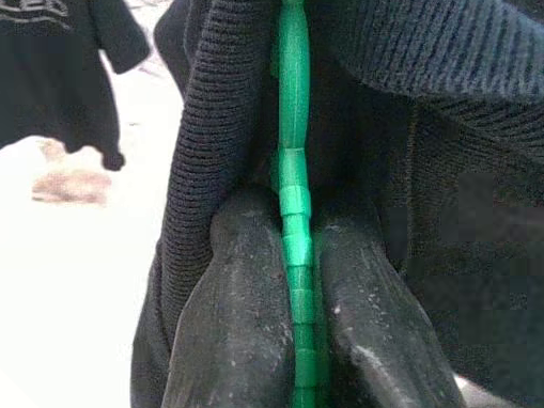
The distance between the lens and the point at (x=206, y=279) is 6.6 cm.
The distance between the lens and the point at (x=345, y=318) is 5.8 cm.
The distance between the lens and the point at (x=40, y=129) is 78.6 cm.
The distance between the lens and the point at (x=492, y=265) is 9.9 cm.
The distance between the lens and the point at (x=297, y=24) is 7.5 cm.
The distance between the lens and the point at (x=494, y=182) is 8.7 cm.
